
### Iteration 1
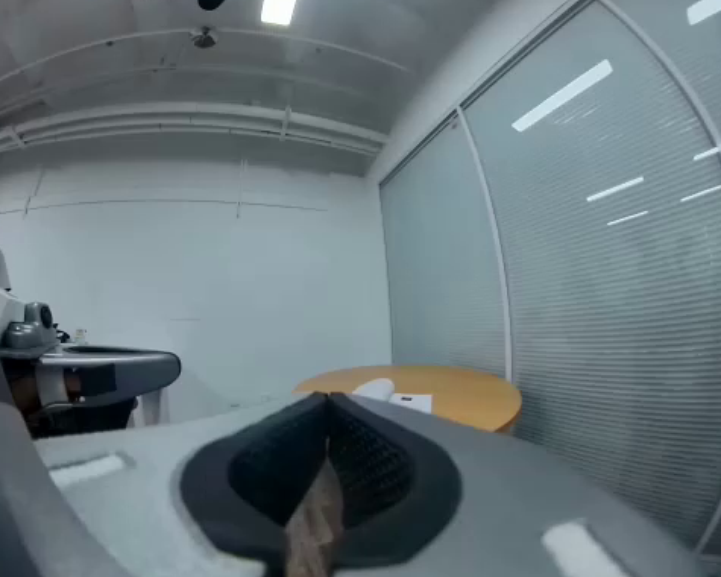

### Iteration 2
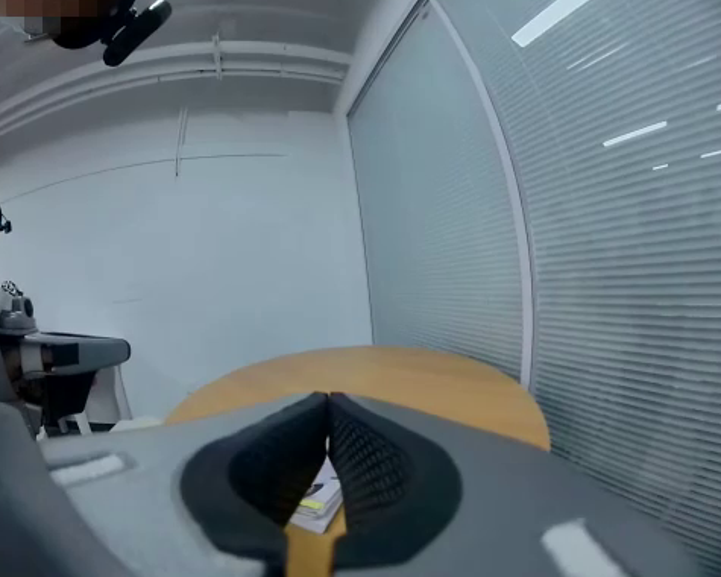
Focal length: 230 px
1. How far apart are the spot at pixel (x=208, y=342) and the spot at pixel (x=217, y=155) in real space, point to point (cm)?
148
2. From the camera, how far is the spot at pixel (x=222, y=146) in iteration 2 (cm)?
147
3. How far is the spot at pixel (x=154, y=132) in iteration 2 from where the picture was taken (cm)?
122
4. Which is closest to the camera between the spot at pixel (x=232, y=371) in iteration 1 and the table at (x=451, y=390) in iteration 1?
table at (x=451, y=390) in iteration 1
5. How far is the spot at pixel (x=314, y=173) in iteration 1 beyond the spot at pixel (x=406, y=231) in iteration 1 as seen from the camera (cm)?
39
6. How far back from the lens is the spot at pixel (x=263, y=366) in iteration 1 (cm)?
180
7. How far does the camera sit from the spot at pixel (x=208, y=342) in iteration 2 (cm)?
142
